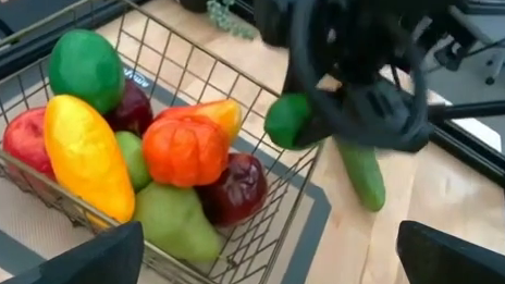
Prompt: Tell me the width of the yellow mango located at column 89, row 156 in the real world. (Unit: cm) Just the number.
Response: 5.2

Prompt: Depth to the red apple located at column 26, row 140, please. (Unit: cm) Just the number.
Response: 30.2

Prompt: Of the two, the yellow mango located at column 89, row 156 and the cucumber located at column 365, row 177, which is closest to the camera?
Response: yellow mango

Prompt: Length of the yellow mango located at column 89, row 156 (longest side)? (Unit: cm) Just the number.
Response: 10.2

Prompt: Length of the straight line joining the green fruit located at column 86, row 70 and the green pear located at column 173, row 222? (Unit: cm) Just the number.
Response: 15.4

